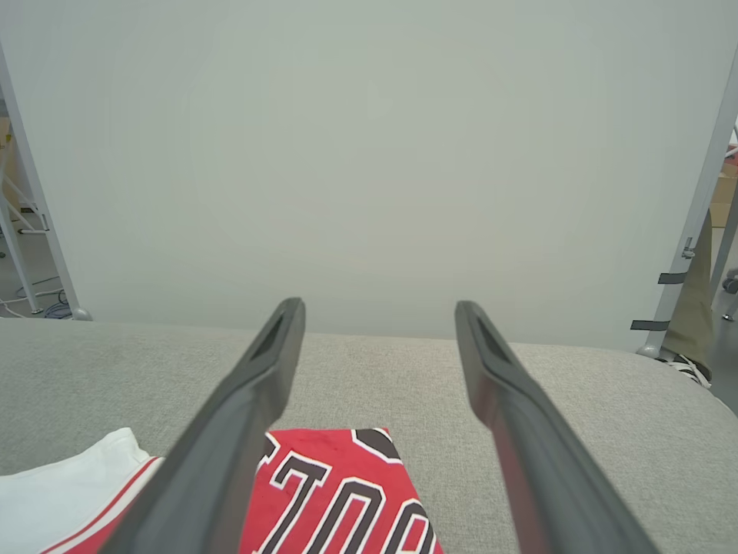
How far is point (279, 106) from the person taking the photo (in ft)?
2.004

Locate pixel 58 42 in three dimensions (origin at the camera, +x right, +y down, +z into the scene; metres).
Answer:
(-0.532, -0.402, 0.614)

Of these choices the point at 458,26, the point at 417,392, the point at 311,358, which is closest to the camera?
the point at 417,392

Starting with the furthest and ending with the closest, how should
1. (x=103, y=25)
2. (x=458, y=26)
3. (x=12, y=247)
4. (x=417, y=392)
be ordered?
(x=12, y=247) > (x=103, y=25) > (x=458, y=26) > (x=417, y=392)

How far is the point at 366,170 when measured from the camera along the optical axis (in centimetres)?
63.4

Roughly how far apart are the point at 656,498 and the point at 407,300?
483 mm

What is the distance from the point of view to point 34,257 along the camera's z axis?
194.0 centimetres

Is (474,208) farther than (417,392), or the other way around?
(474,208)

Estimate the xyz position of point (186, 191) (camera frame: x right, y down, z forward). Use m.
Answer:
(-0.338, -0.157, 0.691)

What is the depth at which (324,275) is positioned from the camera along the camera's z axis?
0.721 m

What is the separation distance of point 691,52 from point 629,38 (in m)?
0.088

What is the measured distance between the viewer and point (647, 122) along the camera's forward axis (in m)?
0.547

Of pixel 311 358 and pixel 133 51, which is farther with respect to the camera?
pixel 133 51

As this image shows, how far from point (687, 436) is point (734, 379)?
110.4cm

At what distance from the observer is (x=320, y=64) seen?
0.577m

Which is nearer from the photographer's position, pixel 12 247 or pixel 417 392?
pixel 417 392

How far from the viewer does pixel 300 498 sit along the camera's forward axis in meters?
0.200

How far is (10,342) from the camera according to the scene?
0.470 metres

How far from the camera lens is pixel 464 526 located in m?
0.255

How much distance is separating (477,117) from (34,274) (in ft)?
6.832

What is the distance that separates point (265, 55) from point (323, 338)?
44.9 cm

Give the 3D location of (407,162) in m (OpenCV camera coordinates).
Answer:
(0.062, -0.188, 0.620)

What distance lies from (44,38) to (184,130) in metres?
0.286
